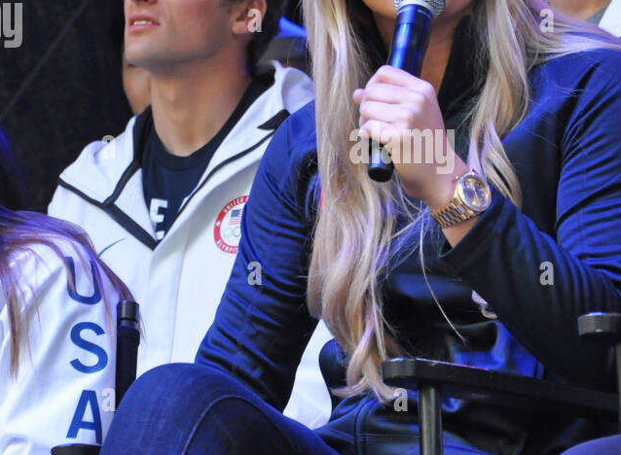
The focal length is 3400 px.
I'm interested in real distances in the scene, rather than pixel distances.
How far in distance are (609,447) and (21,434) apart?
1532 millimetres

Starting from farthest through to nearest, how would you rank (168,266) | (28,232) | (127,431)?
1. (168,266)
2. (28,232)
3. (127,431)

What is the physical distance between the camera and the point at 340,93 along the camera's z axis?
13.6 ft

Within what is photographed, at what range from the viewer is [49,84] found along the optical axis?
24.0ft

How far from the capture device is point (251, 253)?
4.27m

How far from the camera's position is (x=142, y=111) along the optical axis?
7.06 m

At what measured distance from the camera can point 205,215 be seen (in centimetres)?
645

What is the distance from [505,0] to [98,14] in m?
3.19

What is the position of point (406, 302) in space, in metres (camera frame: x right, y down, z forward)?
(0.11, 0.09, 3.87)

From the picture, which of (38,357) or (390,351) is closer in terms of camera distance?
(390,351)

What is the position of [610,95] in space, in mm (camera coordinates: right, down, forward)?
(342, -150, 3858)

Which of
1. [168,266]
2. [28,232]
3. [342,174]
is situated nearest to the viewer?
[342,174]

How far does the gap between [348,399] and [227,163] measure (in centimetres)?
244

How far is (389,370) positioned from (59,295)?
5.59ft

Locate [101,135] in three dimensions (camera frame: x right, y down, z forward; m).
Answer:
(-0.45, -0.20, 7.40)

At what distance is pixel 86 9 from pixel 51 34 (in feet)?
0.30

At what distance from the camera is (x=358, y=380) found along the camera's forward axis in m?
3.88

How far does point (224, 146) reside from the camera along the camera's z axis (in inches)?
258

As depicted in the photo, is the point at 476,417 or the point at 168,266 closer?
the point at 476,417

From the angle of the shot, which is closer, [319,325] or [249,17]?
[319,325]

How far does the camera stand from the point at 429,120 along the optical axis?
10.9ft

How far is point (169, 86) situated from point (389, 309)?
2.96m

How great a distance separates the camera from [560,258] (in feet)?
11.5
